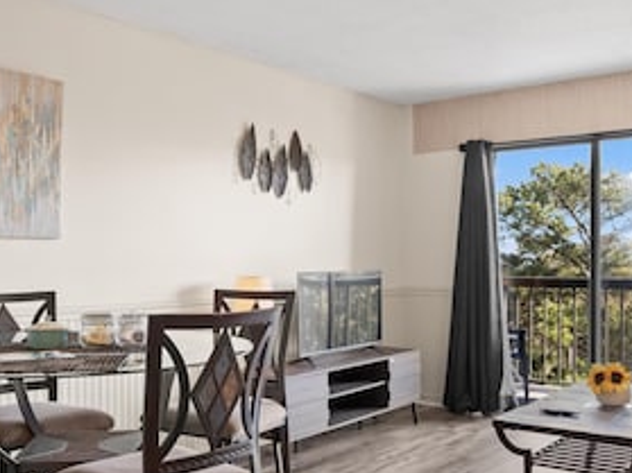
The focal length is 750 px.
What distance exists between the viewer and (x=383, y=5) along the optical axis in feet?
12.3

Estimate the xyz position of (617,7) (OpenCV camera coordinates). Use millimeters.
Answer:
(1499, -1135, 3740)

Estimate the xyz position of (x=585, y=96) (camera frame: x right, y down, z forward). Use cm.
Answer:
(186, -97, 517)

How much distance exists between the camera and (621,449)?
3.63 meters

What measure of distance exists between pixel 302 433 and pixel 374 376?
900mm

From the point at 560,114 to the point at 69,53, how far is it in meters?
3.32

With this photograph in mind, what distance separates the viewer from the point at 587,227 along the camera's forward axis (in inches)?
209

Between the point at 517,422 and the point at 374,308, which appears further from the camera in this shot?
the point at 374,308

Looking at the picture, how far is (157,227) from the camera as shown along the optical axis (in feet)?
13.7

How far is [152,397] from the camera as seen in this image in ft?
5.88

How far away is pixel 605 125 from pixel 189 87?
2.79 metres

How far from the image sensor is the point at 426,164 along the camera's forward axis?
6.02 metres

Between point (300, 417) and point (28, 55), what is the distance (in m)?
2.42

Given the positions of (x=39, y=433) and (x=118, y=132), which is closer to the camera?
(x=39, y=433)

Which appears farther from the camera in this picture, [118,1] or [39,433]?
[118,1]

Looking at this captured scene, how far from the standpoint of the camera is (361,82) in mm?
5358

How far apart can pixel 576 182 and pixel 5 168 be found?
3.82 m

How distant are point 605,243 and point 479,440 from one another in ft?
5.56

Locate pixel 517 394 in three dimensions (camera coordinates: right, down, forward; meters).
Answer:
(1.54, 1.22, 5.67)

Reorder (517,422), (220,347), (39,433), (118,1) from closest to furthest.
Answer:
(220,347)
(39,433)
(517,422)
(118,1)

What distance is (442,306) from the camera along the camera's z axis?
5.89 meters

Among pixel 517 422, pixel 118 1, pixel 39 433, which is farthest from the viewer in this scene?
pixel 118 1

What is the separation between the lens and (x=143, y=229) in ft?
13.5
